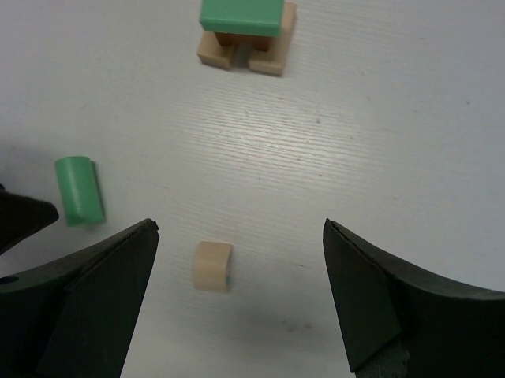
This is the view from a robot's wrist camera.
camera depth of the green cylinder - 26.9 cm
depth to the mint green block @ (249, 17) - 22.2 cm
